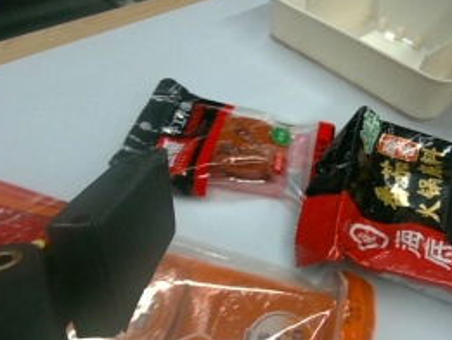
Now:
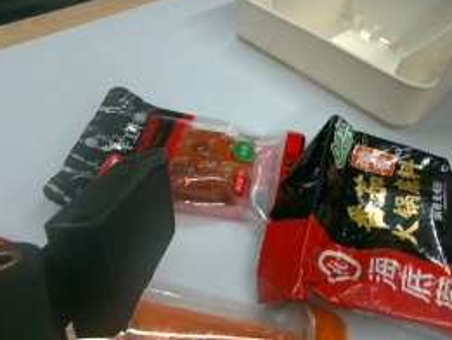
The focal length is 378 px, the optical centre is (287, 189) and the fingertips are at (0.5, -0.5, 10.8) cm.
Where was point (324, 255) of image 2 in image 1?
[355, 227]
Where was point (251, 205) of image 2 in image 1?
[289, 183]
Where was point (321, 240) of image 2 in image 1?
[352, 214]
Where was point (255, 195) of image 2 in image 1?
[291, 175]
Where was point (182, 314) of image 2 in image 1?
[230, 273]
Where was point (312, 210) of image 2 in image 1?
[344, 187]
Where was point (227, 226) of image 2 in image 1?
[266, 202]
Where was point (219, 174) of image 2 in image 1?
[259, 155]
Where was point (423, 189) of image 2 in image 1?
[445, 174]
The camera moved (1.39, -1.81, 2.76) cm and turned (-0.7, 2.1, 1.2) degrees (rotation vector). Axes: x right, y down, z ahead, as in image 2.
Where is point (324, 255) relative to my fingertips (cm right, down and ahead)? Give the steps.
Same point in image 1: (355, 227)
Lens distortion: small
Corrected for the turn = (355, 227) rotated by (0.7, -2.1, -1.2) degrees = (341, 221)
Disparity in y = 221 - 255 = -34 px
Pixels from centre = 221 - 189 = 32 px
Depth = (focal length * move down - pixels from centre * move ahead) / disparity = (378 * (-1.81) - 32 * 2.76) / (-34) = (-684.18 - 88.32) / (-34) = -772.5 / (-34) = 22.7 cm
Right of the camera = (x - centre x) * depth / focal length = (324 - 287) * 22.7 / 378 = 2.2 cm
Down from the camera = (y - centre y) * depth / focal length = (255 - 189) * 22.7 / 378 = 4.0 cm
Offset = (right, down, depth) - fingertips = (2.2, 4.0, 22.7) - (0.5, -0.5, 10.8) = (1.7, 4.5, 11.9) cm
Would closing now pinch that exact spot? no
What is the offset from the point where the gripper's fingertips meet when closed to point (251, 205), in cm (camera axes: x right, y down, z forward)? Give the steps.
Same point in image 1: (289, 183)
Lens distortion: small
Corrected for the turn = (289, 183) rotated by (0.7, -2.1, -1.2) degrees = (275, 178)
Disparity in y = 178 - 205 = -27 px
Pixels from centre = 178 - 189 = -11 px
Depth = (focal length * move down - pixels from centre * move ahead) / disparity = (378 * (-1.81) - (-11) * 2.76) / (-27) = (-684.18 - (-30.36)) / (-27) = -653.82 / (-27) = 24.2 cm
Right of the camera = (x - centre x) * depth / focal length = (251 - 287) * 24.2 / 378 = -2.3 cm
Down from the camera = (y - centre y) * depth / focal length = (205 - 189) * 24.2 / 378 = 1.0 cm
Offset = (right, down, depth) - fingertips = (-2.3, 1.0, 24.2) - (0.5, -0.5, 10.8) = (-2.8, 1.5, 13.4) cm
Would closing now pinch that exact spot? no
